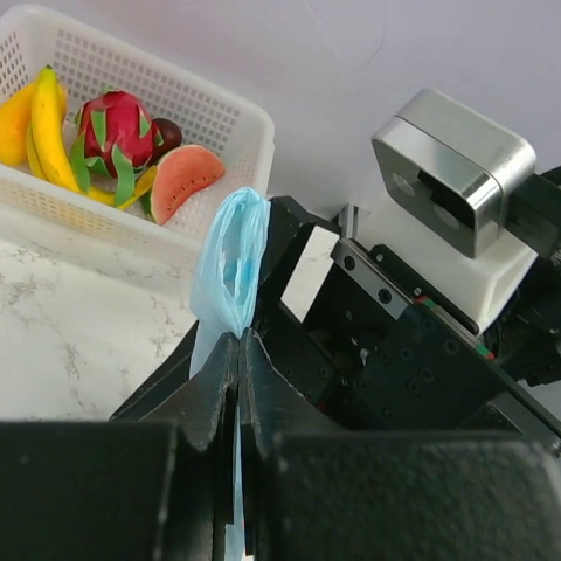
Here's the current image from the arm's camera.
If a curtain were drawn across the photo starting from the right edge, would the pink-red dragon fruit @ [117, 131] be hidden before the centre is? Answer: no
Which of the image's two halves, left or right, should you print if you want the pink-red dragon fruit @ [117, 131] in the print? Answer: left
